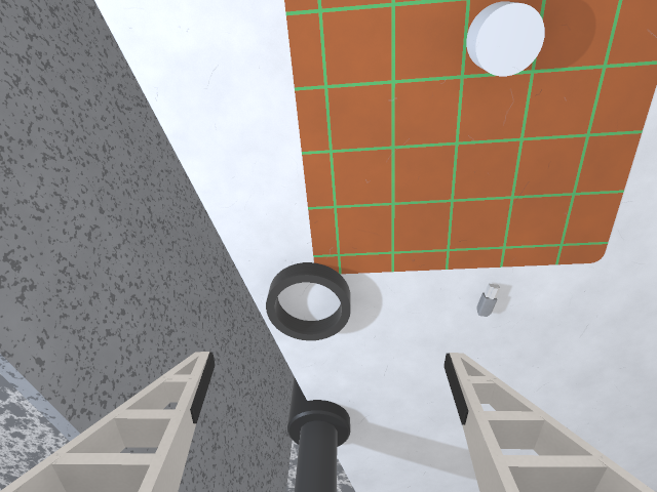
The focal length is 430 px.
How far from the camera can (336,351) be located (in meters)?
0.550

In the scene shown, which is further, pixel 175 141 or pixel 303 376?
pixel 303 376

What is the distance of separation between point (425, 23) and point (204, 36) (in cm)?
18.5

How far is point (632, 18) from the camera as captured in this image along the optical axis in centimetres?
34.4

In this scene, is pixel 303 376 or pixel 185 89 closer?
pixel 185 89

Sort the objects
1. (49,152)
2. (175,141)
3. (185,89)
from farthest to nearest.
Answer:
(49,152), (175,141), (185,89)

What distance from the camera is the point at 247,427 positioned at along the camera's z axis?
2.757ft

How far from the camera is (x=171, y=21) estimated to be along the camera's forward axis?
357 mm

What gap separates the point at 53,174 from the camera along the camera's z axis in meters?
0.529

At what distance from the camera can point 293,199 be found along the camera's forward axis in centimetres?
43.9

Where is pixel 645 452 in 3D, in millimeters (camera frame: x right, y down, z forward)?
(472, 308, 637)

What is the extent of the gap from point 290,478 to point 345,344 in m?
1.722

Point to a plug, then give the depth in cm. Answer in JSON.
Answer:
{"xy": [488, 300], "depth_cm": 48.3}

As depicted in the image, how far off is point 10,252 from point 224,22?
0.324 metres

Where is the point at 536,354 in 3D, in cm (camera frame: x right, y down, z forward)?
(26.3, 13.7, 54.1)

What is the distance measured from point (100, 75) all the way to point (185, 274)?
34.7 cm

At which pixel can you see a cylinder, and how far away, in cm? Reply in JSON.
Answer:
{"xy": [505, 38], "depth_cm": 32.8}

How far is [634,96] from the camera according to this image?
0.375 meters

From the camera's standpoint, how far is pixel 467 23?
350 mm
